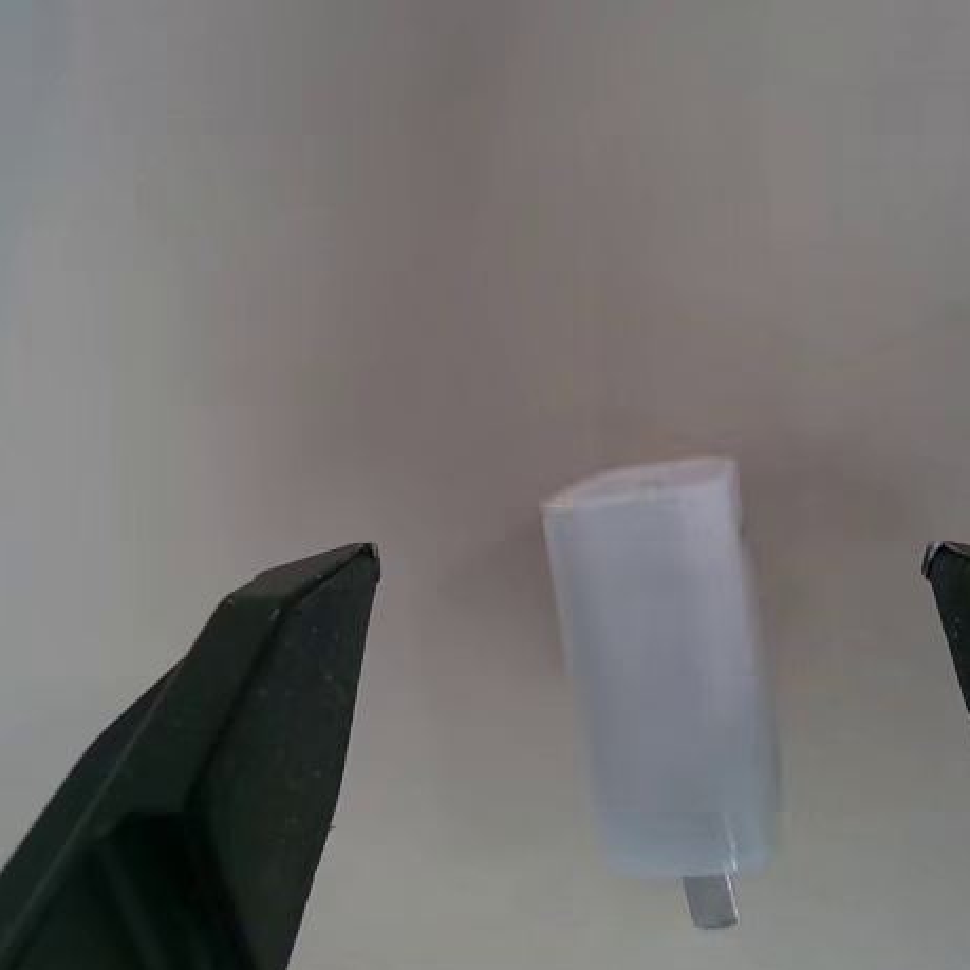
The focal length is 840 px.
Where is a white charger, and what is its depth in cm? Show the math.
Pixel: (662, 670)
Opposite edges: (581, 711), (763, 684)
Size in pixels = √((763 - 581)² + (711 - 684)²) = 184 px
Physical size ≈ 2.1 cm
Distance = focal length · physical size / size in pixels = 840 · 2.1 / 184 = 9.6 cm
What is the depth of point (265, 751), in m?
0.068
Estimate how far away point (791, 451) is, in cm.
11.0
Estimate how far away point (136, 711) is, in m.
0.065
